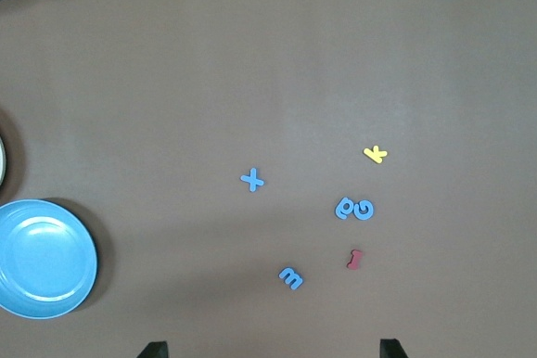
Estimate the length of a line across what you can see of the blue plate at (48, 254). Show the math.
Actual size ≈ 19.2 cm
Opposite edges: (48, 202), (48, 317)
Apparent size = 317 - 202 = 115 px
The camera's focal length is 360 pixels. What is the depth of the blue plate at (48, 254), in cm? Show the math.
Distance = focal length × actual size / apparent size = 360 × 19.2 / 115 = 60.1 cm
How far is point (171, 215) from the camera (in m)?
0.591
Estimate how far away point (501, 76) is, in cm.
56.2
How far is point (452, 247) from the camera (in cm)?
59.5
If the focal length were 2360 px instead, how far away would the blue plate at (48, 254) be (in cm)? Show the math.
Distance = focal length × actual size / apparent size = 2360 × 19.2 / 115 = 394.0 cm
